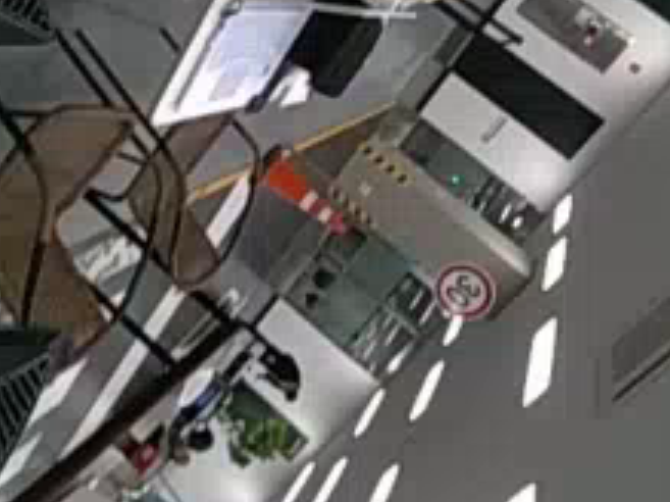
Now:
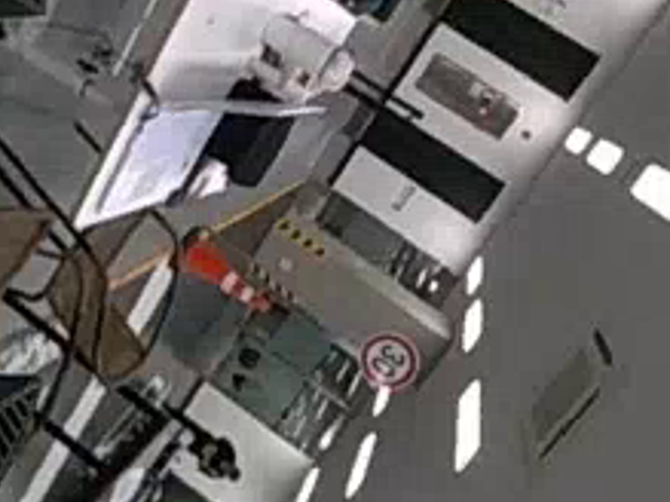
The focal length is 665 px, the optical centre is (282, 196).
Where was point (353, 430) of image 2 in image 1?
[422, 356]
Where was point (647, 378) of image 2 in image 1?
out of view
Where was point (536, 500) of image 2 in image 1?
[605, 442]
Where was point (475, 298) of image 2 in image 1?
[560, 237]
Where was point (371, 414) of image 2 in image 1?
[442, 343]
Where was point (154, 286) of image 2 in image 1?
[234, 200]
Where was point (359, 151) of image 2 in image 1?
[450, 78]
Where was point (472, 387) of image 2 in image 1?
[548, 324]
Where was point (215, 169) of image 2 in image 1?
[298, 78]
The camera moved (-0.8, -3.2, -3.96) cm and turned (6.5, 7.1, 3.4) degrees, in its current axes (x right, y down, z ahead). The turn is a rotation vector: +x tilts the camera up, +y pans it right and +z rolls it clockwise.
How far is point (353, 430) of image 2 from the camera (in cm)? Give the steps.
Match in image 1: (422, 356)
Lens distortion: small
Without the rotation = (422, 356) rotated by (-6.5, -7.1, -3.4) degrees = (352, 428)
Disparity in y = 428 − 430 = -2 px, too small to triangulate
Depth ≈ 970.8 cm
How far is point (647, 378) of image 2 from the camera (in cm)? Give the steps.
Match in image 1: out of view, so can't triangulate
Depth ≈ 339.7 cm
